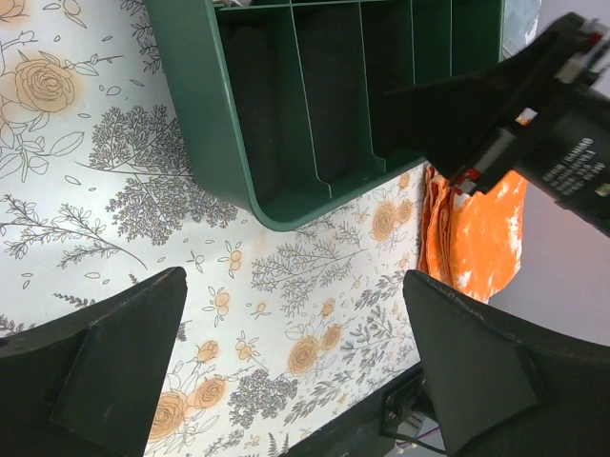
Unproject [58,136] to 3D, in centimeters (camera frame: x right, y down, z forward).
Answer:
(-13.1, -5.2, 20.3)

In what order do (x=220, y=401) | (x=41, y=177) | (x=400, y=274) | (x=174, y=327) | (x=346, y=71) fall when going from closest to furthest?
(x=174, y=327), (x=41, y=177), (x=346, y=71), (x=220, y=401), (x=400, y=274)

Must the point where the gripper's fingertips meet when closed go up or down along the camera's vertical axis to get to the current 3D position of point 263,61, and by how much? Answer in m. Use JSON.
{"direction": "up", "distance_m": 0.115}

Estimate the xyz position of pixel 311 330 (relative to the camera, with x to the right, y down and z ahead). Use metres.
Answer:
(0.014, 0.101, 0.382)

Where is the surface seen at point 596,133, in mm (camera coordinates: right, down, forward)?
(149, -49, 184)

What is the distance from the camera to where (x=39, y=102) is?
7.64 inches

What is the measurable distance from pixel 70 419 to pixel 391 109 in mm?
257

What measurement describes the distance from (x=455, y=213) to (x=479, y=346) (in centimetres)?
39.4

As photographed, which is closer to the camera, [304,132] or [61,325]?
[61,325]

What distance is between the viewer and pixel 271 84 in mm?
221

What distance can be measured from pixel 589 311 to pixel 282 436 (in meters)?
0.585

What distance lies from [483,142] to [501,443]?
0.600ft

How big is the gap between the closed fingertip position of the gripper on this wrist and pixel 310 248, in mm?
206

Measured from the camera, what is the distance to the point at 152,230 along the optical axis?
250 millimetres

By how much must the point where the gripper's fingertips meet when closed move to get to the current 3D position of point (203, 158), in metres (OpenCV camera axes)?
(-0.056, -0.063, 0.079)

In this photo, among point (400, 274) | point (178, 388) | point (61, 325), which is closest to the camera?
point (61, 325)

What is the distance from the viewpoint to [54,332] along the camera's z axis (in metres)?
0.082

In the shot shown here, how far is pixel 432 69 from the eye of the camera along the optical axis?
0.337 metres

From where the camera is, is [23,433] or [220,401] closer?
[23,433]

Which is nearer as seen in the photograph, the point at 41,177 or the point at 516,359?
the point at 516,359

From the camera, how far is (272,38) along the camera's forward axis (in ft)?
0.703

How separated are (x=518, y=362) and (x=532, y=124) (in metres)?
0.164

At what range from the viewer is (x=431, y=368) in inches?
4.74

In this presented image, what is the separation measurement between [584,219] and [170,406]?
309mm

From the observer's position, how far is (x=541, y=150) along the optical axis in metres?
0.198

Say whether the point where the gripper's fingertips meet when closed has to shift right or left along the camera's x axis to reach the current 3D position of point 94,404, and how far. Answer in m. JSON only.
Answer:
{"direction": "left", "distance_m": 0.045}

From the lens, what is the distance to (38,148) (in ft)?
0.649
